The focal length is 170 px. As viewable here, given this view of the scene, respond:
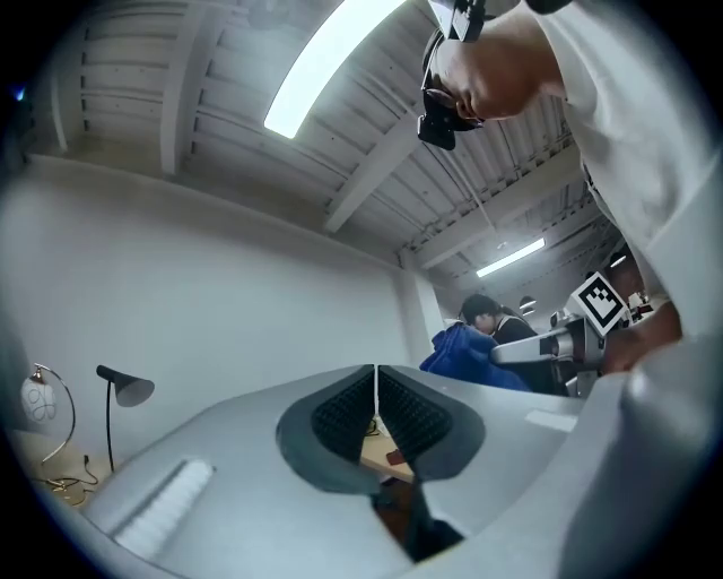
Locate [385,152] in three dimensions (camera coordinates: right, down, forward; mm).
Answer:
(240, -1423, 1505)

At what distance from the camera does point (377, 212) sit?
98.61 inches

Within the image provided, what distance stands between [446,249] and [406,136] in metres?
1.893

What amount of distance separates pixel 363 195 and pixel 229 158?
174.3cm

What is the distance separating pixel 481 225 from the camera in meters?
2.274

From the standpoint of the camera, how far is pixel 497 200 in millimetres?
2119

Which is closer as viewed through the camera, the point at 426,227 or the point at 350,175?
the point at 350,175

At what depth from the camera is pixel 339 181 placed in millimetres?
2027

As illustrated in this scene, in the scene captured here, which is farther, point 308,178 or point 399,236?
point 399,236

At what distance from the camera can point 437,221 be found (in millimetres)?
2675

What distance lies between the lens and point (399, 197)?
2292 mm

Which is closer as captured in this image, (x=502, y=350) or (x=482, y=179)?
(x=502, y=350)

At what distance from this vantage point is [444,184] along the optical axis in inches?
83.33

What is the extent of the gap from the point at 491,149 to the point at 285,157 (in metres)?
2.678

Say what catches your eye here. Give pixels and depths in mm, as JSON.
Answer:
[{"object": "cloth", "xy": [470, 356], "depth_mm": 193}]

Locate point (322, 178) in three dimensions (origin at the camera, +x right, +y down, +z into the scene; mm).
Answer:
(-522, -1420, 1958)

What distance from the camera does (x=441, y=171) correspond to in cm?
194.0

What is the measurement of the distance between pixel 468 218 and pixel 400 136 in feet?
5.853
